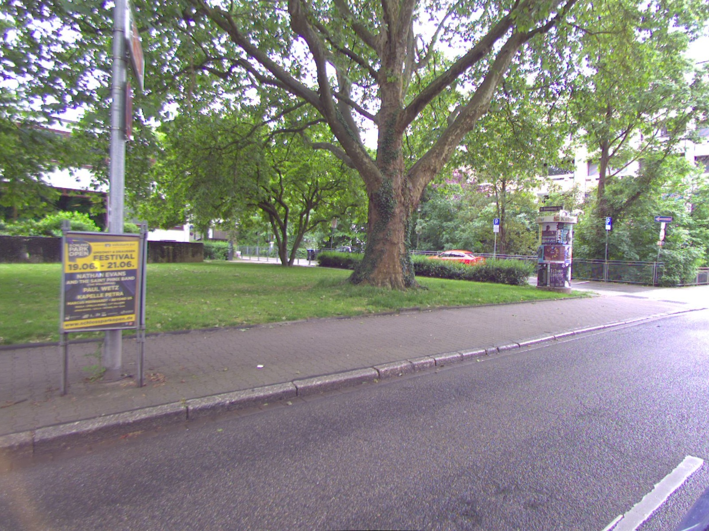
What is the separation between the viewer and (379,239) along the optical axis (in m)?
12.2

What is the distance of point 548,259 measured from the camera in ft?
52.7

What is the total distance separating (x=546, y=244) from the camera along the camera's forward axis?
1613 centimetres

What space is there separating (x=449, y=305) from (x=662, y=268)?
56.4ft

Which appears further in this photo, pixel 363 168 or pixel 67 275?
pixel 363 168

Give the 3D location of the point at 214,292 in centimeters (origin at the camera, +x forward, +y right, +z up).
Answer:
(1111, -347, -64)

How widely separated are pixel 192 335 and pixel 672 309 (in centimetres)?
1339

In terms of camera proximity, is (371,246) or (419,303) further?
(371,246)

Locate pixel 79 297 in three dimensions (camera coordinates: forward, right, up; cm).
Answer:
(432, -260, -29)

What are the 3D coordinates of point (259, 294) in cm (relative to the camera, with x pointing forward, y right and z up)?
(1112, -236, -69)

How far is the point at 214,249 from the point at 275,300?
26.2 metres

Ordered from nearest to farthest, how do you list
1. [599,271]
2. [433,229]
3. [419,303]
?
[419,303] → [599,271] → [433,229]

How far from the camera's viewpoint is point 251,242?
6322 centimetres

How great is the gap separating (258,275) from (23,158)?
26.7 ft

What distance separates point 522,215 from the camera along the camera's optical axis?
3533cm

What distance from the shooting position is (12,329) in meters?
6.33

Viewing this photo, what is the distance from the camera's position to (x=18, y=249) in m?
21.3

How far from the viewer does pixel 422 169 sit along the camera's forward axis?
42.5ft

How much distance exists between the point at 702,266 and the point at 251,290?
81.9 ft

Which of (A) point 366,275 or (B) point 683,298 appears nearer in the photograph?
(A) point 366,275

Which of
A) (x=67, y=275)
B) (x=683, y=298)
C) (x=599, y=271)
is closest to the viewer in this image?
(x=67, y=275)

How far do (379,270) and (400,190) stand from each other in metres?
2.27

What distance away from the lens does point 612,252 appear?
25273 millimetres
